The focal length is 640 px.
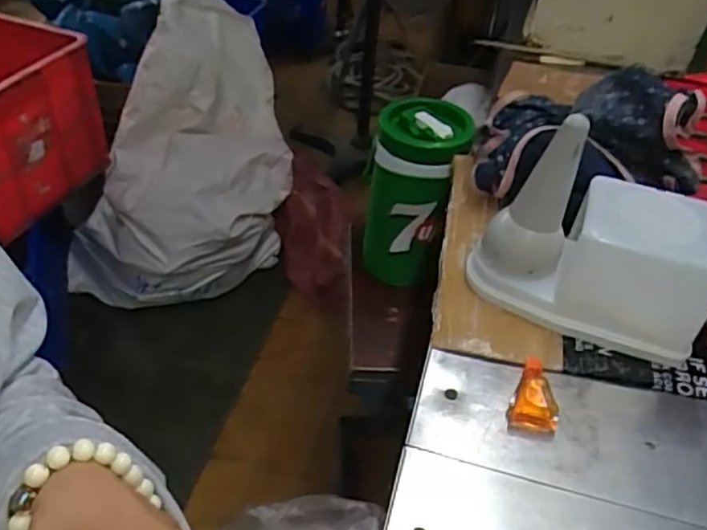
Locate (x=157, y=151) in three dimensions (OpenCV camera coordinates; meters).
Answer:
(-0.441, -0.255, 1.435)

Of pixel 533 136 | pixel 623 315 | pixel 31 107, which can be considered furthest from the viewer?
pixel 31 107

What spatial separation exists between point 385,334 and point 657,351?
1.247 feet

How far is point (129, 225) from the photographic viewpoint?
1472 mm

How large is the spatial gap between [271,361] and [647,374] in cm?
113.9

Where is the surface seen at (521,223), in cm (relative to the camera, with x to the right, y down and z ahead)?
(14.3, -3.5, 55.4)

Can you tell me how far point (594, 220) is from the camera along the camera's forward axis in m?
0.515

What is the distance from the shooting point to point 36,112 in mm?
1231

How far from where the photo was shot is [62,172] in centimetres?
131.6

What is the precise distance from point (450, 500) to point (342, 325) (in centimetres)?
113.9

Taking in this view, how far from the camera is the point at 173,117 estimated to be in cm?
145.8

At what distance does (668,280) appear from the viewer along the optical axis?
0.504m

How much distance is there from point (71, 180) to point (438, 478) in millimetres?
1128

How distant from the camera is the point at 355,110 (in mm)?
2427

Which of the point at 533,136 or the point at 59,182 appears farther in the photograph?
the point at 59,182

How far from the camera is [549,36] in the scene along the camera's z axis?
968mm

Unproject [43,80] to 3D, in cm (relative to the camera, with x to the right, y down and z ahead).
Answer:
(-59.4, -35.3, 122.1)

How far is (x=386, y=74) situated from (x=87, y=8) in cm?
119.3

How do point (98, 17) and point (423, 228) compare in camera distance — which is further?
point (98, 17)

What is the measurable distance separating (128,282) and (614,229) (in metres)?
1.276

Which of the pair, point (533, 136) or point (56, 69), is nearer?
point (533, 136)

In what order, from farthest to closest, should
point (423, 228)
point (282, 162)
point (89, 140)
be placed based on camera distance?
point (282, 162), point (89, 140), point (423, 228)

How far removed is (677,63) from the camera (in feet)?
3.213
